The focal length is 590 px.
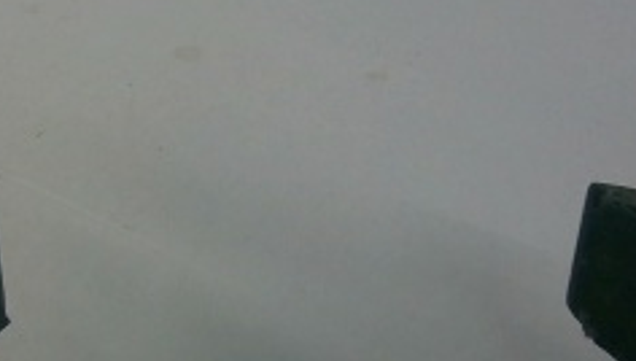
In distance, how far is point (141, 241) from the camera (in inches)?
5.60

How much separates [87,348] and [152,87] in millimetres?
80

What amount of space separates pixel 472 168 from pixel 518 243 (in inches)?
0.90

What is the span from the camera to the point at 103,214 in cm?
14.6

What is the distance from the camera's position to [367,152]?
0.161m

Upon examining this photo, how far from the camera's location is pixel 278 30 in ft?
0.614

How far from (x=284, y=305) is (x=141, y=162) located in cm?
5.6

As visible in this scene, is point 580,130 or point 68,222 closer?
point 68,222

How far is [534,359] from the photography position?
0.133 m

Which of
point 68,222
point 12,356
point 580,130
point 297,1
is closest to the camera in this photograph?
point 12,356

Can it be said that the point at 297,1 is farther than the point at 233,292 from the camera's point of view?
Yes

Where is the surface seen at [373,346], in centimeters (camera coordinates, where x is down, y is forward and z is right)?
(3.6, 13.2, 1.2)

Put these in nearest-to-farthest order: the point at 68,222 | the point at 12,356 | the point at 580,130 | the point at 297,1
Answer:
1. the point at 12,356
2. the point at 68,222
3. the point at 580,130
4. the point at 297,1

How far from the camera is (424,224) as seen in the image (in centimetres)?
15.0

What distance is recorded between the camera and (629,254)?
8.6 cm

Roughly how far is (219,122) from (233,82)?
1.6 cm

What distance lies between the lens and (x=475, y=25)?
19.1 centimetres

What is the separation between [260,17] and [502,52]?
7.5 centimetres

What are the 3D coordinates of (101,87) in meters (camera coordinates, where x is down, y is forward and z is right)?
(-0.028, 0.170, -0.066)

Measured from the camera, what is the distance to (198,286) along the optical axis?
0.137 metres

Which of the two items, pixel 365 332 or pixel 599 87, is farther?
pixel 599 87

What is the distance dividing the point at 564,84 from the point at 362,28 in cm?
6.0

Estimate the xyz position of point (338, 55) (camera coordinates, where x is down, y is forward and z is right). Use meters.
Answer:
(-0.038, 0.182, 0.006)
